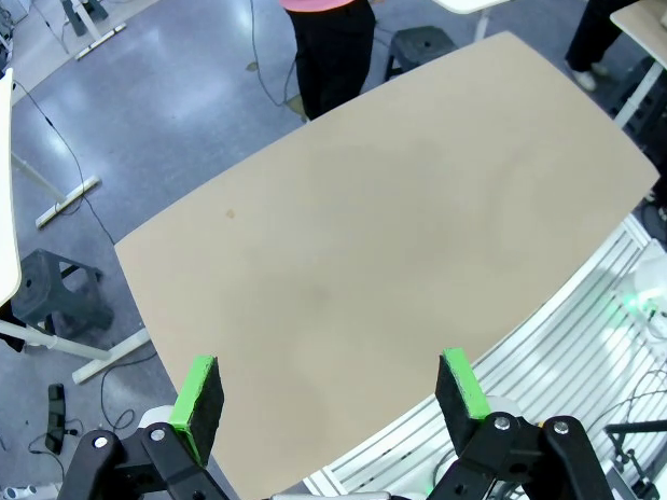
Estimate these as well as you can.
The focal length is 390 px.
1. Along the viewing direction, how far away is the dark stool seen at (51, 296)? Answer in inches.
I'd estimate 50.0 inches.
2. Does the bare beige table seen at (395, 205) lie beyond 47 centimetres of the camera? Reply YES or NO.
YES
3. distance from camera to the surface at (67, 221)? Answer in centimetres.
Looks like 185.6 centimetres.
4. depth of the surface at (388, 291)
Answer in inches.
About 27.0 inches from the camera.
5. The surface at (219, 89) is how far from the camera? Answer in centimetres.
It's roughly 210.6 centimetres from the lens.
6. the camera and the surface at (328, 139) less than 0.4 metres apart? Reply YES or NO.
NO
